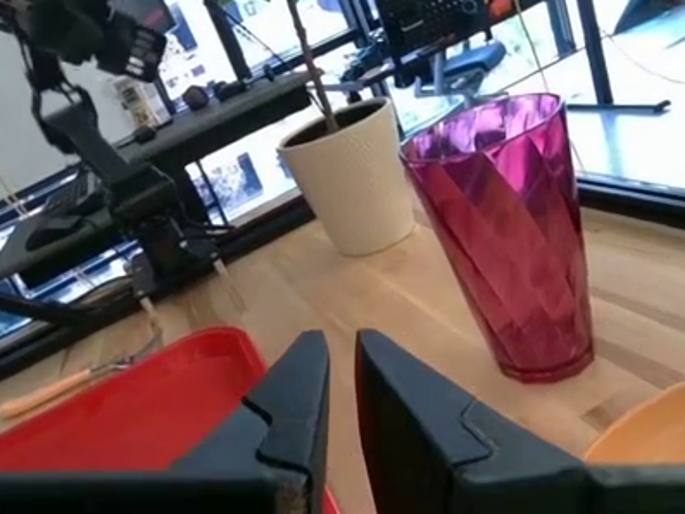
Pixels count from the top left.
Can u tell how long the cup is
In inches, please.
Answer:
roughly 6.8in
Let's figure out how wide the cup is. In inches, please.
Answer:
roughly 2.9in
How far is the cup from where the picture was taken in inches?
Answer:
roughly 11.6in
